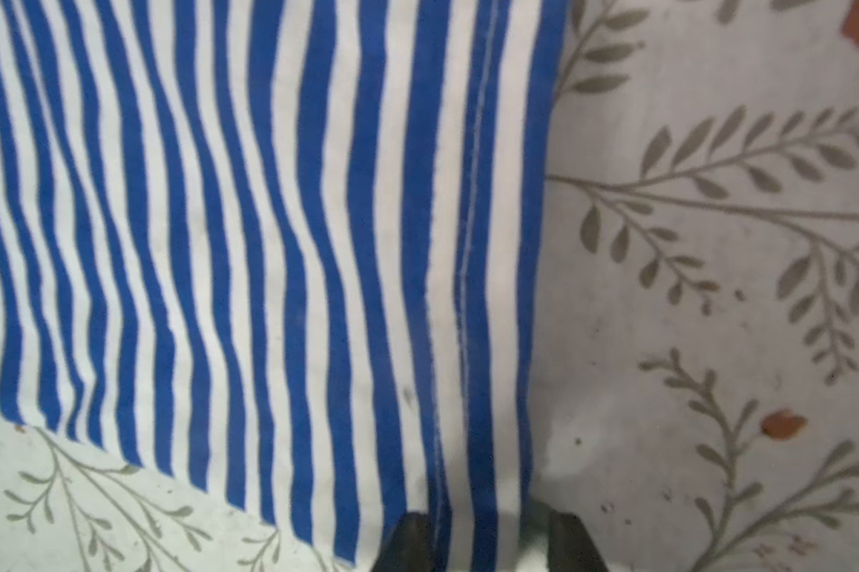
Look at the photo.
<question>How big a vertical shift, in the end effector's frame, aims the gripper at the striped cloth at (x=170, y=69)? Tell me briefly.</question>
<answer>Jog 7.6 cm up.</answer>
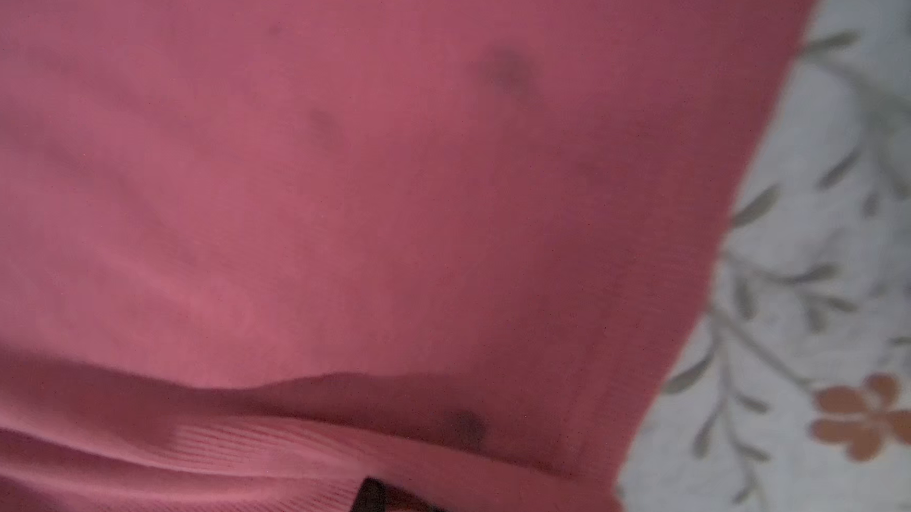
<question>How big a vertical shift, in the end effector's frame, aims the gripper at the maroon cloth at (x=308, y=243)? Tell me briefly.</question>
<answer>Jog 6.2 cm up.</answer>
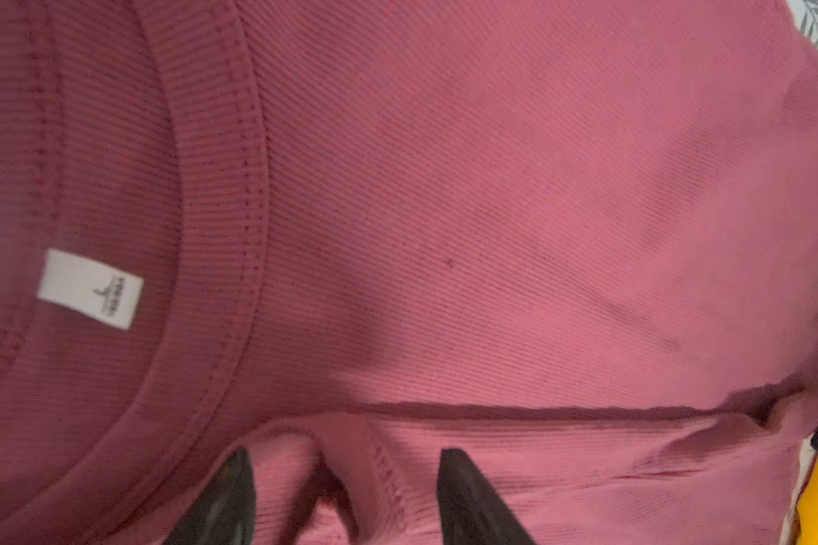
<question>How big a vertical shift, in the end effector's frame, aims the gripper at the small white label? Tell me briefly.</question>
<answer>Jog 4.3 cm up.</answer>
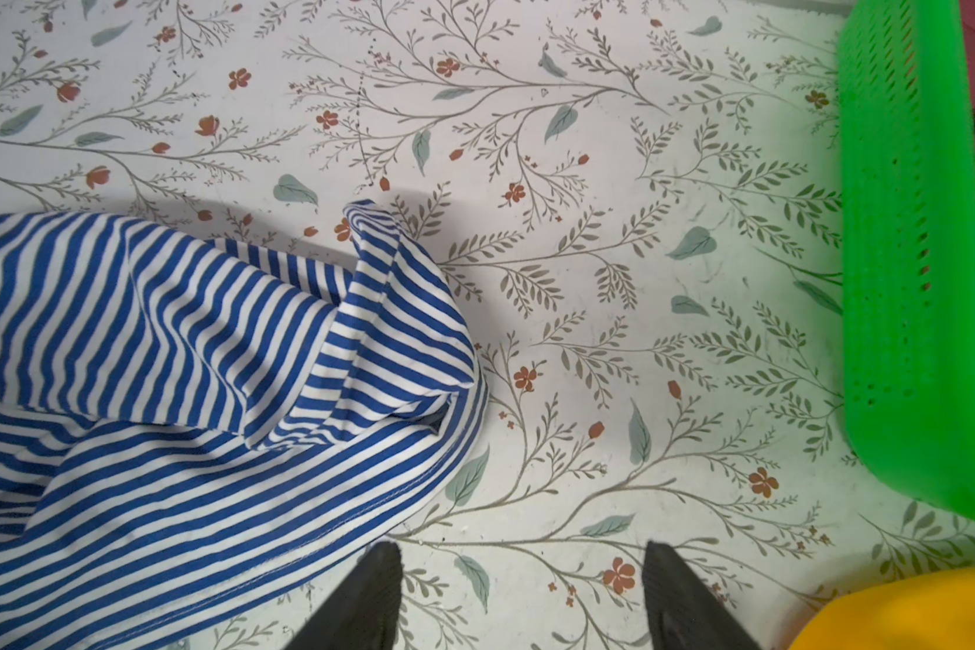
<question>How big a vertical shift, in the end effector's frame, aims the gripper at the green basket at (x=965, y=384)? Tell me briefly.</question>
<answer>Jog 1.8 cm up.</answer>
